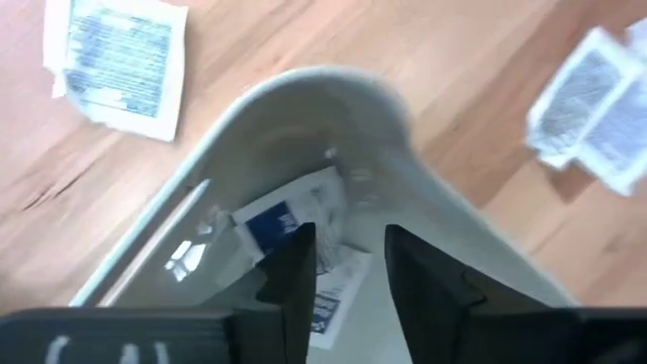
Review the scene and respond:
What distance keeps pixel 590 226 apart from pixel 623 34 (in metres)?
0.097

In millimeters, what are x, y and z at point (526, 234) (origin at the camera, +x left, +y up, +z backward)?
(-103, -25, -168)

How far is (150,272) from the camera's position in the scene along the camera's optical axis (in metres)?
0.142

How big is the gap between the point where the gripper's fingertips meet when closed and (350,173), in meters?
0.046

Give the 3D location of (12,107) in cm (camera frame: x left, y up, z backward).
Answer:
(12.3, 3.0, -12.7)

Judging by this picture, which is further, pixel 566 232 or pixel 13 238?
pixel 566 232

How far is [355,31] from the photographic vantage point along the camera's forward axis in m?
0.141

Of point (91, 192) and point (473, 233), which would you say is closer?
point (91, 192)

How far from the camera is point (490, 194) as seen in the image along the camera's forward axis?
0.530 feet

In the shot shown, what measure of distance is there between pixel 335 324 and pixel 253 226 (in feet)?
0.206

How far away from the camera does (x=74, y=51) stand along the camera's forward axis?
127 millimetres

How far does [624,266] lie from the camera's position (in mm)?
179

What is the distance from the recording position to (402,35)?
144mm

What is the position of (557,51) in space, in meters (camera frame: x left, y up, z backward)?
(-0.111, 0.064, -0.155)

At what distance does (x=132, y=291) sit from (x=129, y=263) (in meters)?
0.013

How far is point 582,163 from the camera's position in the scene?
16.6 cm

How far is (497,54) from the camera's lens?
15.1 cm

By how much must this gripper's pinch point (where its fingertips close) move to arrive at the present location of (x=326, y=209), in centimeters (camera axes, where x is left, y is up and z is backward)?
(1.0, 0.8, -3.5)

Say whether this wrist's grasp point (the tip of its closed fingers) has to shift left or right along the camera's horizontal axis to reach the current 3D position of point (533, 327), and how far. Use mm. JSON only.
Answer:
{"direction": "right", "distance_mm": 18}

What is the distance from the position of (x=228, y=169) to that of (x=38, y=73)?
8.1 centimetres

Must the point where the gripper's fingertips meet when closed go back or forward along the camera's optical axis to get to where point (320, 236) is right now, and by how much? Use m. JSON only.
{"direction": "forward", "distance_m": 0.036}

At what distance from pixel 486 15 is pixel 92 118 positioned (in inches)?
6.95

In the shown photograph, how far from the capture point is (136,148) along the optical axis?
136 millimetres

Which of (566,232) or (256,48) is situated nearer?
(256,48)
